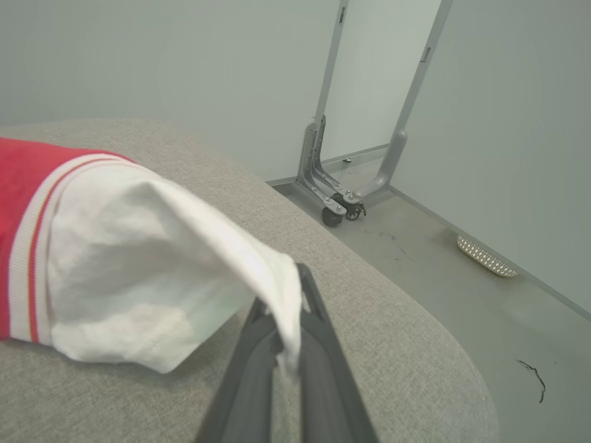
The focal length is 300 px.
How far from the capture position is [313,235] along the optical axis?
206 millimetres

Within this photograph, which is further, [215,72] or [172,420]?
[215,72]

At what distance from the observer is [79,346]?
11.4 cm

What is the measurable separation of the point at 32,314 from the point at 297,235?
14.3 centimetres

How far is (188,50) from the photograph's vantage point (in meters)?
0.599

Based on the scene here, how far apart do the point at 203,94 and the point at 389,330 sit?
0.656 metres

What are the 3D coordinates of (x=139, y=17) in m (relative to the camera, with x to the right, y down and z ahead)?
(-0.267, -0.349, 0.524)

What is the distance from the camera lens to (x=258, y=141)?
2.707 feet

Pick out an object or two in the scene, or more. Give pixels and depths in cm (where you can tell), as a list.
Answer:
- bench [392, 344]: 15.1 cm
- white sleeve [133, 264]
- floor [503, 332]

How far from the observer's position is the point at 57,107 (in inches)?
20.68

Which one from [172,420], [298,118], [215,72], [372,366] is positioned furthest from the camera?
[298,118]

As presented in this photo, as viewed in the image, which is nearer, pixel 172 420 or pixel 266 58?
pixel 172 420

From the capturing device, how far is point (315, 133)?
91.5 cm

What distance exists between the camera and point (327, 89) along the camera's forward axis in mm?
842

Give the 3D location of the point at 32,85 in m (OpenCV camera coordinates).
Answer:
(-0.436, -0.227, 0.487)

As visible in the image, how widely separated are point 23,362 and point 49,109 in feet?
1.904

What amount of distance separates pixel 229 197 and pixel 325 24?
673mm

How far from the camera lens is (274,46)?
69.4 cm
